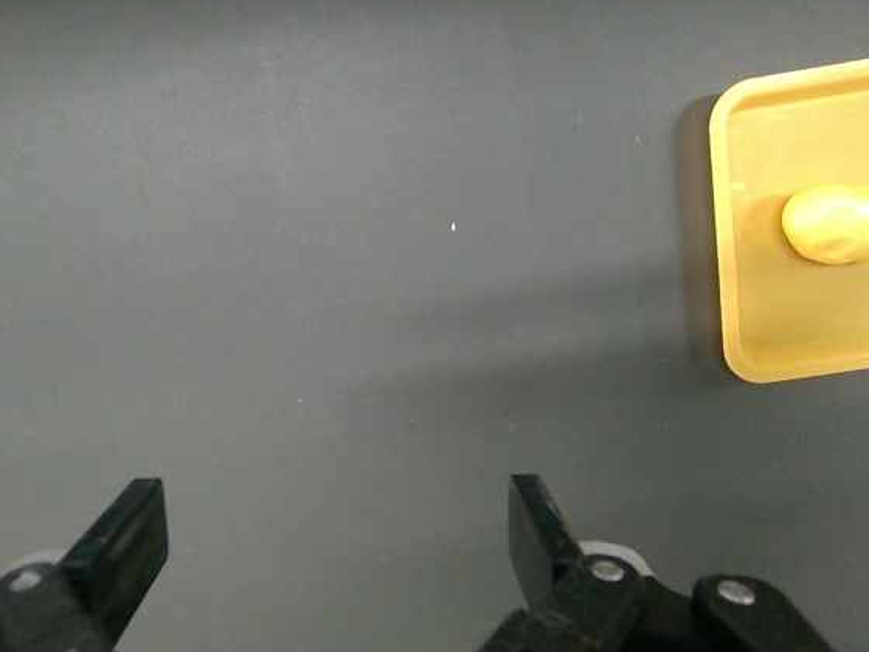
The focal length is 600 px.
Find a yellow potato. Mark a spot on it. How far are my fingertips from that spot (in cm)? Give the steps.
Where the fingertips would meet: at (339, 516), depth ≈ 16.4 cm
Yellow potato: at (826, 219), depth ≈ 49.2 cm
Forward = object depth - fingertip depth = 49.2 - 16.4 = 32.8 cm
Right of the fingertips ≈ 38.1 cm
Down from the fingertips ≈ -12.0 cm
Straight-line distance = sqrt(forward^2 + right^2 + down^2) = sqrt(32.8^2 + 38.1^2 + (-12.0)^2) = 51.7 cm
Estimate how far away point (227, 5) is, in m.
0.52
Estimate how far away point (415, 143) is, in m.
0.53
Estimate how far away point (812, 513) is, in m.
0.58
